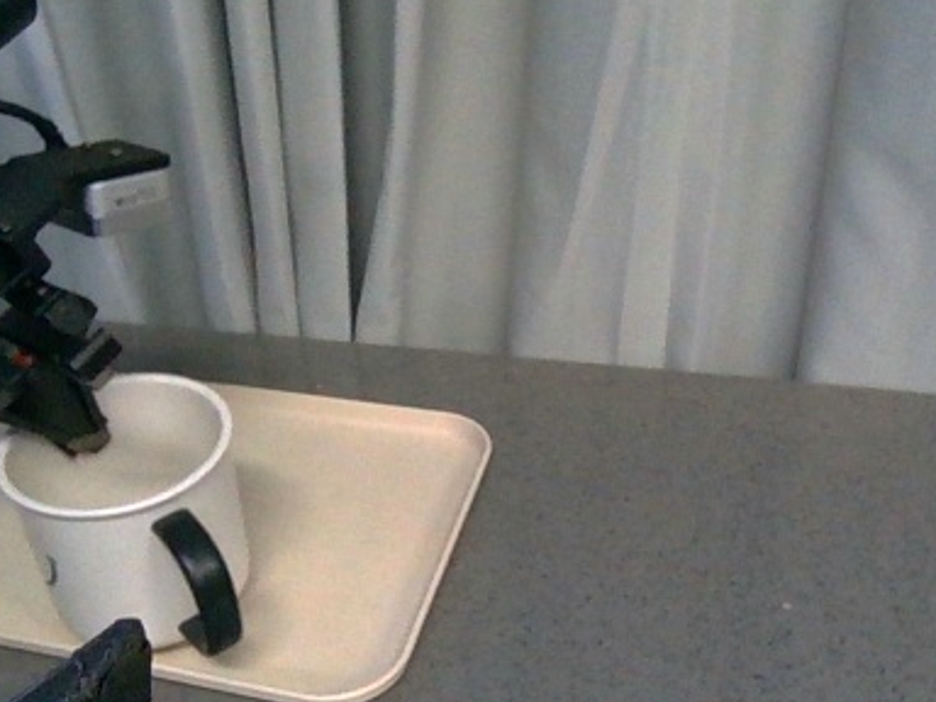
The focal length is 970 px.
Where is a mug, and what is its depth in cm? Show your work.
Pixel: (135, 522)
Edge pixels: (26, 534), (239, 505)
Span in the image = √((239 - 26)² + (534 - 505)²) = 215 px
Physical span ≈ 8.6 cm
Depth = focal length × physical span / span in the image = 970 × 8.6 / 215 = 38.8 cm
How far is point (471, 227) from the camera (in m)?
0.648
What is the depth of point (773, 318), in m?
0.643
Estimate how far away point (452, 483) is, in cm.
54.2
